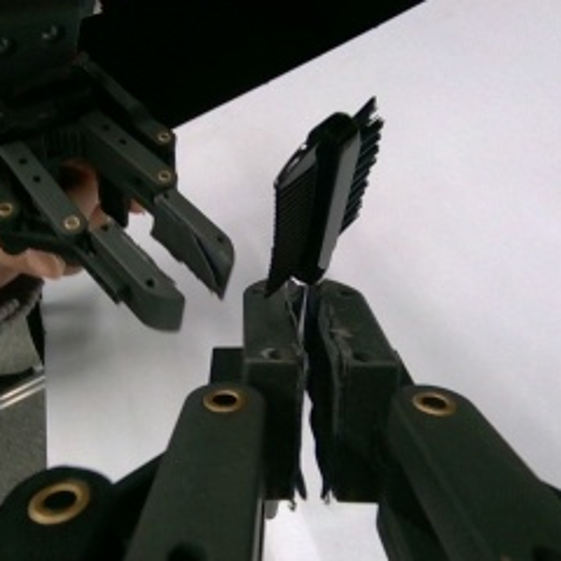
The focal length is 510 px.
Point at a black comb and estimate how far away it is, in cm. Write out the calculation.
Position in the image: (326, 197)
Opposite edges: (288, 278), (345, 114)
Span in pixels = sqrt((345 - 288)^2 + (278 - 114)^2) = 174 px
True span: about 3.1 cm
Depth = focal length * true span / span in pixels = 510 * 3.1 / 174 = 9.1 cm
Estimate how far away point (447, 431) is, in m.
0.063
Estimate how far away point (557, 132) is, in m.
0.310
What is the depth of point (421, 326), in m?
0.251
